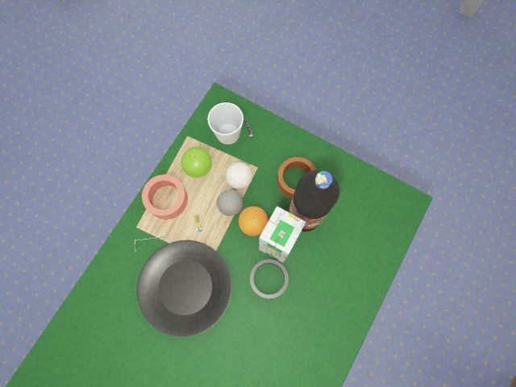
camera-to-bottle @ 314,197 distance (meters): 0.8
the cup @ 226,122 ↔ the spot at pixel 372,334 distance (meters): 1.0
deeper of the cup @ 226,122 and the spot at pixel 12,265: spot at pixel 12,265
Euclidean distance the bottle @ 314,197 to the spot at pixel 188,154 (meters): 0.4
